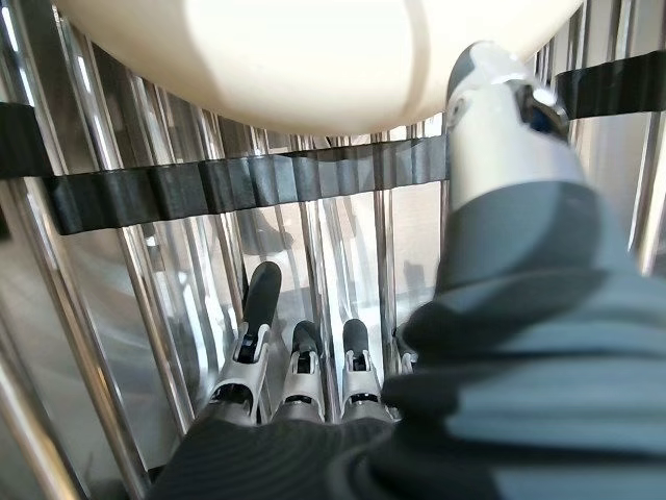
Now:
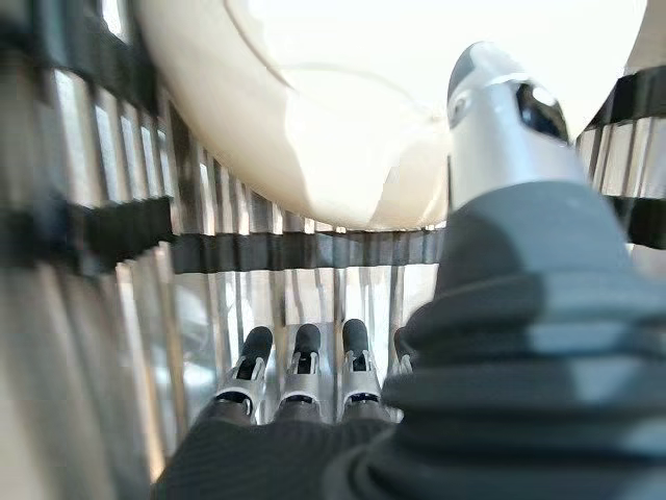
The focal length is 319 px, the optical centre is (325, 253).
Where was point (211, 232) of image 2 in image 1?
[115, 165]
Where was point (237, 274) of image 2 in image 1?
[167, 228]
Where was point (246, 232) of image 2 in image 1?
[165, 161]
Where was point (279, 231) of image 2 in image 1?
[217, 155]
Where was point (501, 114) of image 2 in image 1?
on the gripper
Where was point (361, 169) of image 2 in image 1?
[332, 14]
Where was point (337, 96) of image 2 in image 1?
out of view
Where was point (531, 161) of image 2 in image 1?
on the gripper
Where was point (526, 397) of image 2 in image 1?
on the gripper
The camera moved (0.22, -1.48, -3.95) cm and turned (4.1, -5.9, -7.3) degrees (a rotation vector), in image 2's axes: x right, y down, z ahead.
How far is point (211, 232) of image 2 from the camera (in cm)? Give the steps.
Same point in image 1: (115, 165)
Lens distortion: small
With the camera's turn undone = (115, 165) rotated by (-4.1, 5.9, 7.3) degrees = (173, 171)
Disparity in y = 171 − 232 = -61 px
Pixels from centre = 171 − 253 = -82 px
Depth = (focal length × move down − pixels from centre × move ahead) / disparity = (319 × (-1.48) − (-82) × (-3.95)) / (-61) = (-472.12 − 323.9) / (-61) = -796.02 / (-61) = 13.0 cm
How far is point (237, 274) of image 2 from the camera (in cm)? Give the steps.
Same point in image 1: (167, 228)
Lens distortion: small
With the camera's turn undone = (167, 228) rotated by (-4.1, 5.9, 7.3) degrees = (209, 235)
Disparity in y = 235 − 274 = -39 px
Pixels from centre = 235 − 253 = -18 px
Depth = (focal length × move down − pixels from centre × move ahead) / disparity = (319 × (-1.48) − (-18) × (-3.95)) / (-39) = (-472.12 − 71.1) / (-39) = -543.22 / (-39) = 13.9 cm
